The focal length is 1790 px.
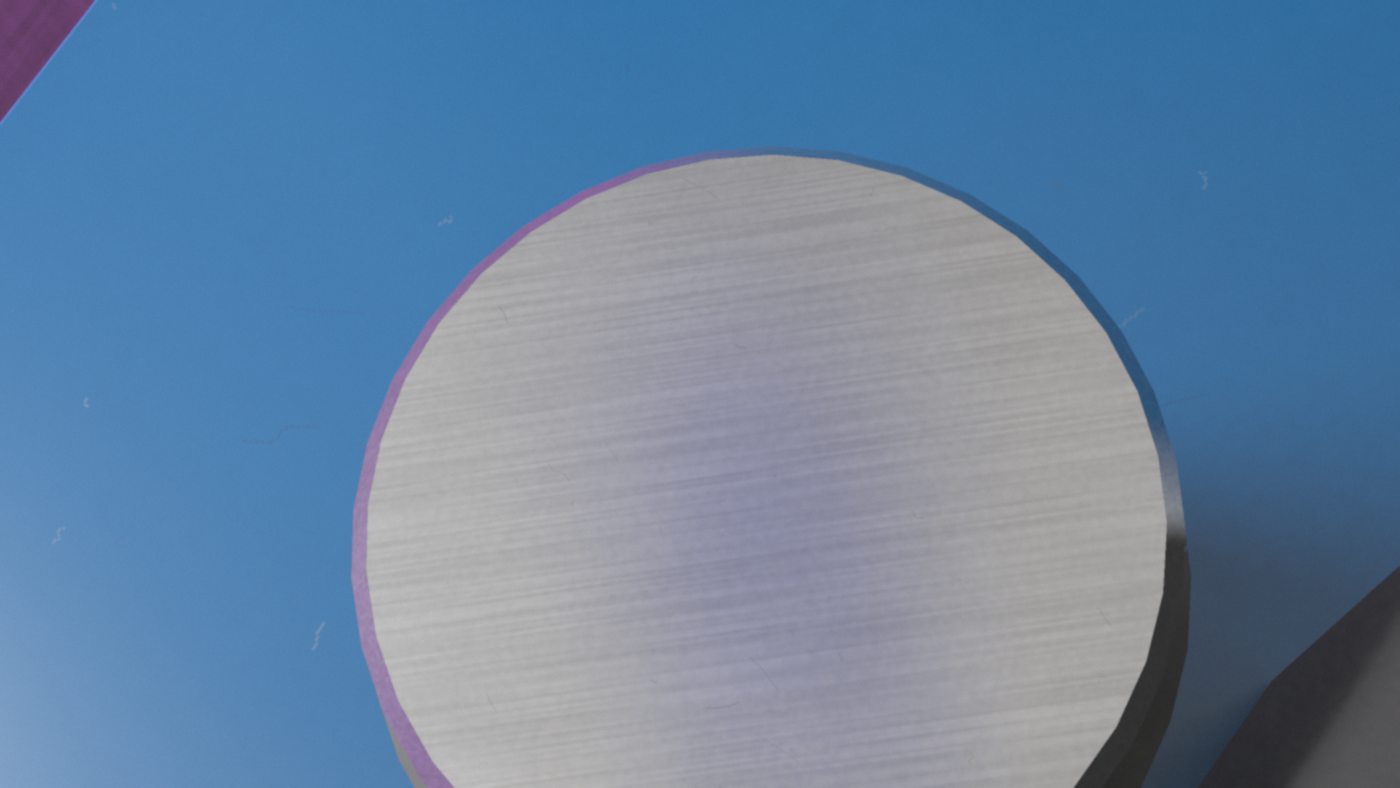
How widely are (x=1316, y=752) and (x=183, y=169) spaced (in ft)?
0.770

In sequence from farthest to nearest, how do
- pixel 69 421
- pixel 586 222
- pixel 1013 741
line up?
pixel 69 421, pixel 586 222, pixel 1013 741

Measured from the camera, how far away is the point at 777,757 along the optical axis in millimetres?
161

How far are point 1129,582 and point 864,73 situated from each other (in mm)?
177

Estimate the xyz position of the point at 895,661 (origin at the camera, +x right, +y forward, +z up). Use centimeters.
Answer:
(1.8, 16.3, -2.4)

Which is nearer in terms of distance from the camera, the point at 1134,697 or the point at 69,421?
the point at 1134,697

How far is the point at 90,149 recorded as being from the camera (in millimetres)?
333

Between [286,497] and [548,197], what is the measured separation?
0.229ft

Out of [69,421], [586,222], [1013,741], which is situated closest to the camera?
[1013,741]

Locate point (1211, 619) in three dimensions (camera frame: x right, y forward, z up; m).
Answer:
(0.081, 0.284, -0.036)

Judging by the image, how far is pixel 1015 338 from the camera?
172mm

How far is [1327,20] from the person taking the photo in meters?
0.318

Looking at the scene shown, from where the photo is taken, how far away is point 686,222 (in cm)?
17.9

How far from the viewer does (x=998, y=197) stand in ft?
1.025

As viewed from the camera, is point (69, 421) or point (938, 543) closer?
point (938, 543)

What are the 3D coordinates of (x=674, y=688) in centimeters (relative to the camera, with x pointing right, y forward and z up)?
(-0.2, 16.4, -2.7)

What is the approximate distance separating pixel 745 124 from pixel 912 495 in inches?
6.50

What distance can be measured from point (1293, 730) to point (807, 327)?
0.247 feet

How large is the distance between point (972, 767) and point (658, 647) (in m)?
0.030

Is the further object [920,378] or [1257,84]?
[1257,84]

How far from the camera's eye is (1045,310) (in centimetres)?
17.3

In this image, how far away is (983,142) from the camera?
0.316 m

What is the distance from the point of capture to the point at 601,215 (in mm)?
180
